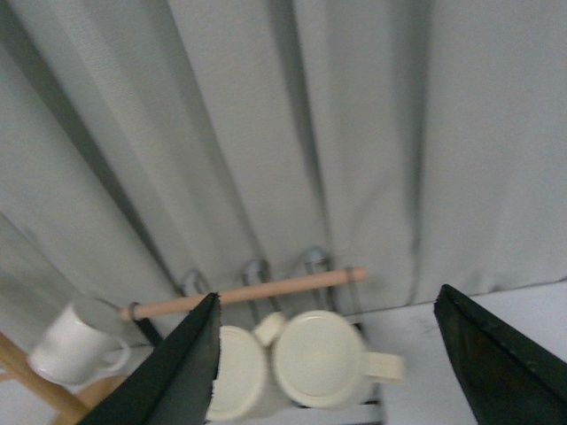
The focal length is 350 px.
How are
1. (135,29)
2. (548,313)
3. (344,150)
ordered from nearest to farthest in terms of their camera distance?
(135,29), (344,150), (548,313)

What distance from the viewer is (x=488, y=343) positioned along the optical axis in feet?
0.26

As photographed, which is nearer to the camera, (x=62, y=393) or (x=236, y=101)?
(x=236, y=101)

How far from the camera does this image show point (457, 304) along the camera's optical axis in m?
0.09

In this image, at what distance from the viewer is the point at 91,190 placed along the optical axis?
0.34 meters

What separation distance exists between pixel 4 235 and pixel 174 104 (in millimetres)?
244

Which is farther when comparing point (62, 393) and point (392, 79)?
point (62, 393)

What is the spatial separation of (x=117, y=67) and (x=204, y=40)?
71 mm

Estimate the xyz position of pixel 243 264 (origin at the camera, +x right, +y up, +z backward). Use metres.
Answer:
(-0.045, -0.052, -0.388)

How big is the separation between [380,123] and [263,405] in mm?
254

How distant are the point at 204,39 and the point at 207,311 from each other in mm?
201

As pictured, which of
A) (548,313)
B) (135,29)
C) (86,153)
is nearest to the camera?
(135,29)

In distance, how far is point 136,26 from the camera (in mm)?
239

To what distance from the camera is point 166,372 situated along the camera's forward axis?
7.0 centimetres

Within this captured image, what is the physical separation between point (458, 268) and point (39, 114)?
457mm

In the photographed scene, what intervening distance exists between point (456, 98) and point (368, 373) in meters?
0.22

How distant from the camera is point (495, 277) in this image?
1.457 feet

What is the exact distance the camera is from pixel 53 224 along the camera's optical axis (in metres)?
0.35

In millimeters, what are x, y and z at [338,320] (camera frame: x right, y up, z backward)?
(44, -84, -285)

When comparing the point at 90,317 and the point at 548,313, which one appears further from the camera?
the point at 548,313

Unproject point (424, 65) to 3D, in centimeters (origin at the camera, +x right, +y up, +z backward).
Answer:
(10.8, 11.6, -26.9)

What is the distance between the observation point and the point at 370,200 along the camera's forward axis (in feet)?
1.11

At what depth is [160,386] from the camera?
0.217 ft
